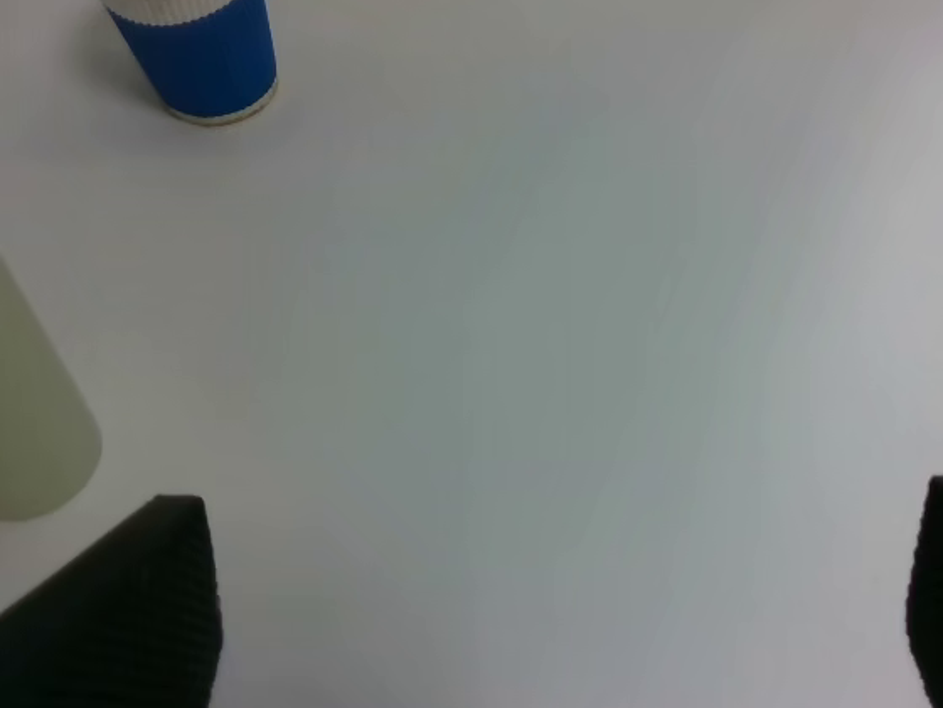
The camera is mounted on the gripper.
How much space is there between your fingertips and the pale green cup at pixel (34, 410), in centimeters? 28.1 centimeters
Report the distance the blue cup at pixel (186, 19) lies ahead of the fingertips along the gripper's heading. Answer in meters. 0.345 meters
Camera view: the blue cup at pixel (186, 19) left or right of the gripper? left
